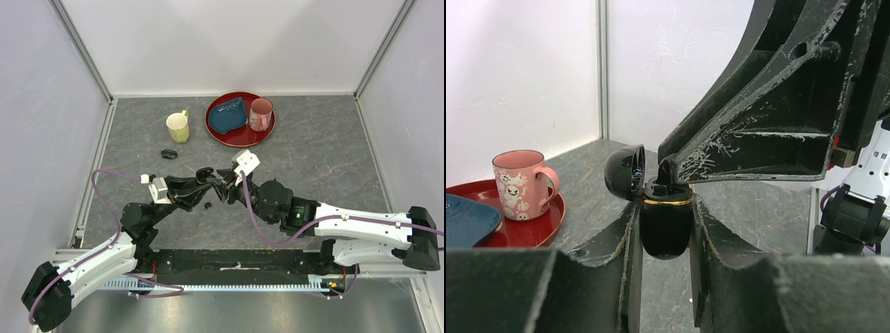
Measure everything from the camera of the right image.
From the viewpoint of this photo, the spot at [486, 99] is 24.7 in away.
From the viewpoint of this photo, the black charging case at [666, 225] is 4.6 in away.
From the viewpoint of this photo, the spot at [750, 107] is 5.1 in away.
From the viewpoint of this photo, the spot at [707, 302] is 3.0 in away.
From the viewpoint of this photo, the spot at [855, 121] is 5.4 in away.
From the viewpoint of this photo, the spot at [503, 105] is 26.3 in away.
